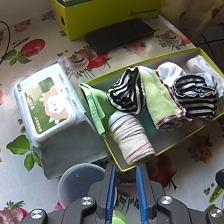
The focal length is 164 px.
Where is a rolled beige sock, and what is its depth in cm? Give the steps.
Location: (130, 138)
Endpoints: (117, 144), (144, 128)
Apparent size = √((144 − 117)² + (144 − 128)²) = 31 px
Real size ≈ 4.4 cm
Distance = focal length × real size ÷ apparent size = 164 × 4.4 ÷ 31 = 23.3 cm
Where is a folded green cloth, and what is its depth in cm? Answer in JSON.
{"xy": [161, 100], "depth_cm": 21.7}
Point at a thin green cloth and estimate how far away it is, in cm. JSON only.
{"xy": [96, 106], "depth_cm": 22.8}
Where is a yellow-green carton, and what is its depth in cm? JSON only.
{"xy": [109, 13], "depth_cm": 31.9}
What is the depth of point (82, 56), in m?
0.322
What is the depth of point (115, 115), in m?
0.233
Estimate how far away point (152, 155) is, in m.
0.219
